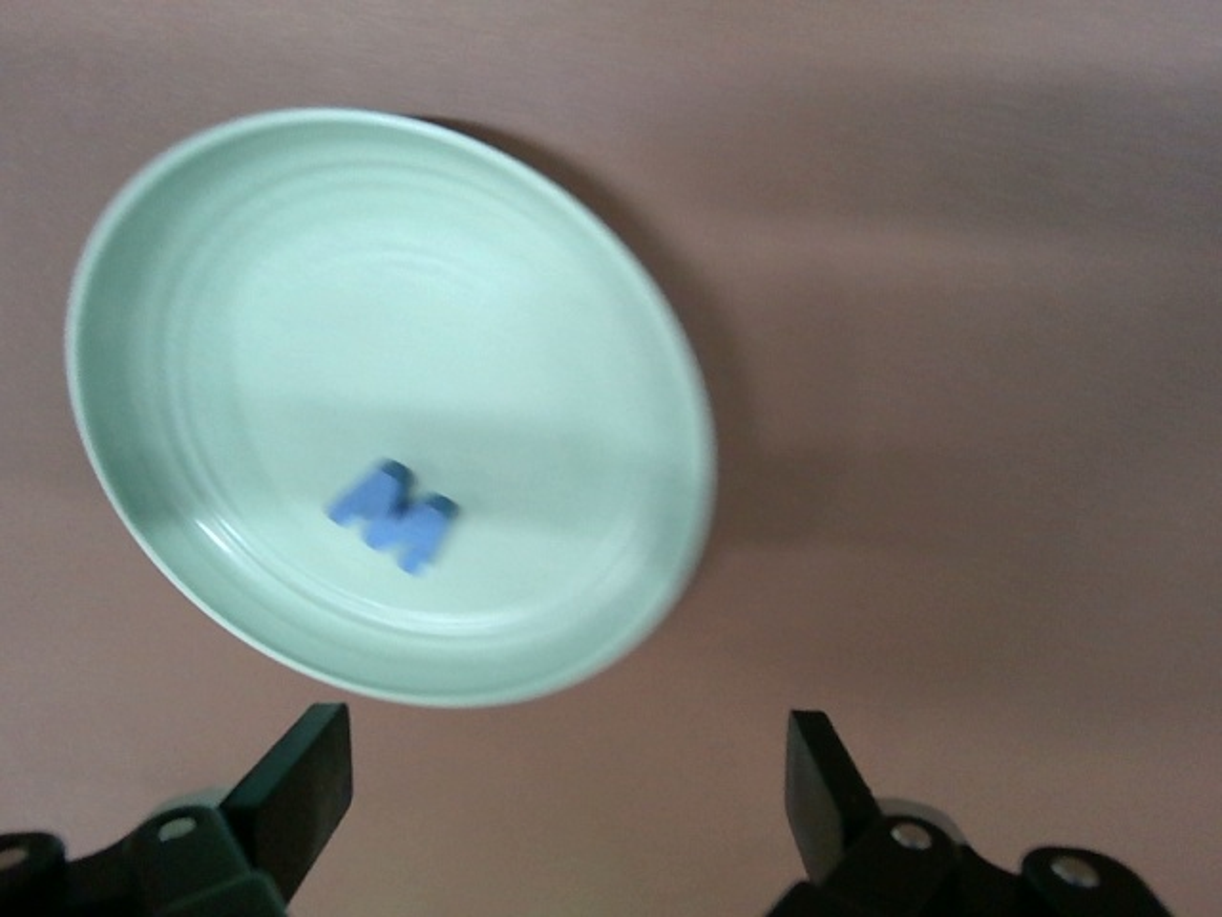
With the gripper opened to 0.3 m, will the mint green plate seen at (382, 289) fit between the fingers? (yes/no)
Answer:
Yes.
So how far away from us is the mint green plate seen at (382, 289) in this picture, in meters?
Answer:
Estimated at 0.227 m.
